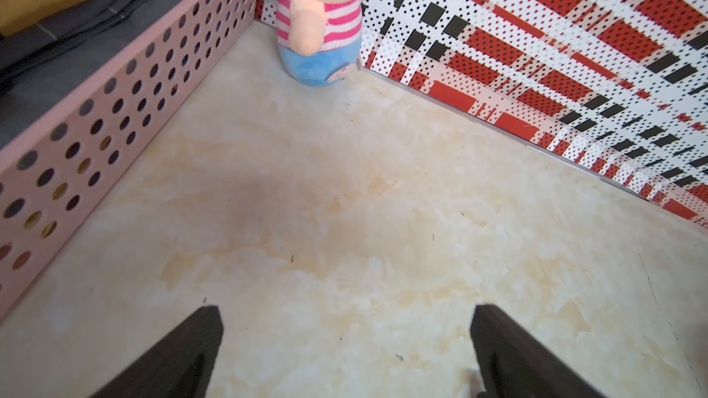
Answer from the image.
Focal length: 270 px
Question: alignment move for the doll at (320, 23)? Roughly is fine.
Answer: 18 mm left, 85 mm up.

Question: From the fingertips, how far forward (along the gripper axis) is the doll at (320, 23)? Roughly is fine.
Answer: Around 168 mm.

